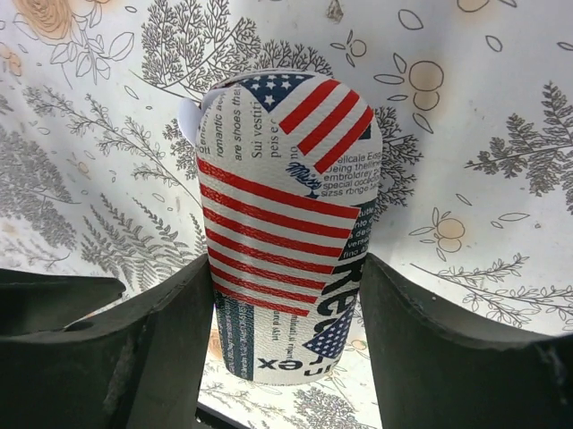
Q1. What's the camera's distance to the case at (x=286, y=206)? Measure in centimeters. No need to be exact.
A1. 11 centimeters.

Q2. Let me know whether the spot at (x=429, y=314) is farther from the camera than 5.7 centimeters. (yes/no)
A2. Yes.

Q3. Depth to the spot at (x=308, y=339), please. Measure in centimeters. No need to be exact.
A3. 14 centimeters.

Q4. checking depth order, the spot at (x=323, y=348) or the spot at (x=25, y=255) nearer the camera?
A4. The spot at (x=323, y=348).

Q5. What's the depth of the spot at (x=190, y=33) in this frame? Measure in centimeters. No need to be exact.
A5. 14 centimeters.

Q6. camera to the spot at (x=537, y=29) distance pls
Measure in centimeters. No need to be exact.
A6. 10 centimeters.

